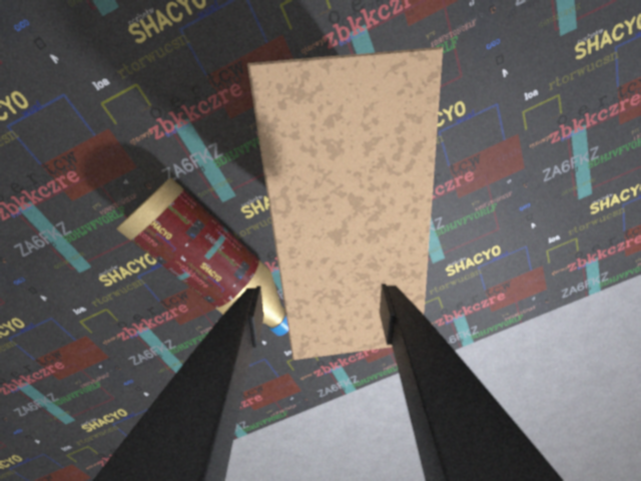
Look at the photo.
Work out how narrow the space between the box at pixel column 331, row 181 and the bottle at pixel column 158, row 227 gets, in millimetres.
59
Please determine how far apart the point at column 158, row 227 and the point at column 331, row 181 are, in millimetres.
225
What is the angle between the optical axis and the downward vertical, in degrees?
27
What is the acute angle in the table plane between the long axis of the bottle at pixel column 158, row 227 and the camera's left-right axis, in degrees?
51
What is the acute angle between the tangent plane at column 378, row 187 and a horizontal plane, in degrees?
0
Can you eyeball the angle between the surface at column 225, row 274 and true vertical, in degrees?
63
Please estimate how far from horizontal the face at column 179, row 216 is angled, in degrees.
47
